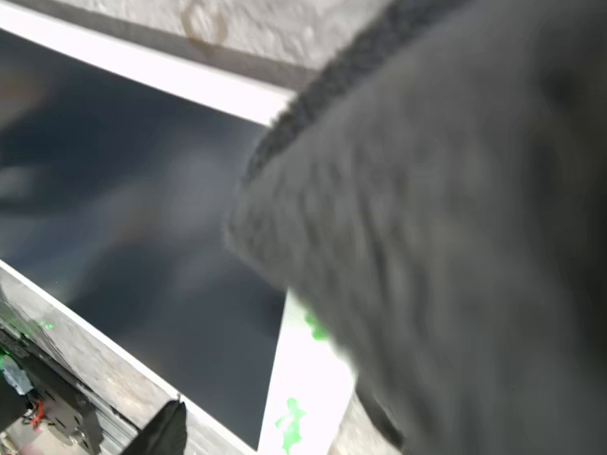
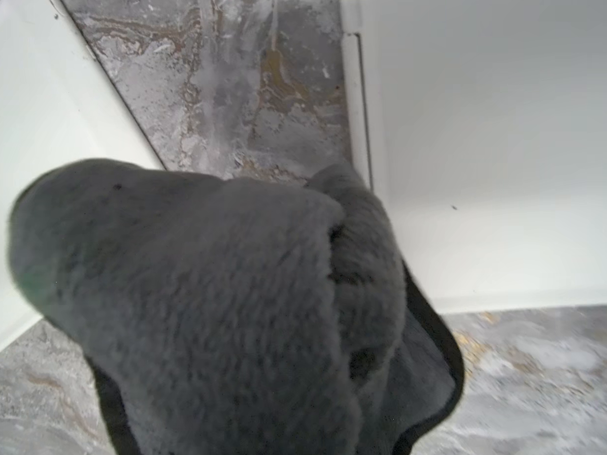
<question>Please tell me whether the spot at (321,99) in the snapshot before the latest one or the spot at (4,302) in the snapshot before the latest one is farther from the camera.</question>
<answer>the spot at (4,302) in the snapshot before the latest one</answer>
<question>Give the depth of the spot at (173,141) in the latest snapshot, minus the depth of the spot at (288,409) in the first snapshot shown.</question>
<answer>2.6 inches</answer>
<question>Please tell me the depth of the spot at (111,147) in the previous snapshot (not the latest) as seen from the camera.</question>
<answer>around 4.4 inches</answer>
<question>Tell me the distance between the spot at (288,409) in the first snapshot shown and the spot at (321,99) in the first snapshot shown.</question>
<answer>around 4.3 inches</answer>
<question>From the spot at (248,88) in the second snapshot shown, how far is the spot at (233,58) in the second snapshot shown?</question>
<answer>around 0.7 inches</answer>
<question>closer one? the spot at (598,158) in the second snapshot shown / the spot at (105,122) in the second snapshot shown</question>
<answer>the spot at (598,158) in the second snapshot shown</answer>
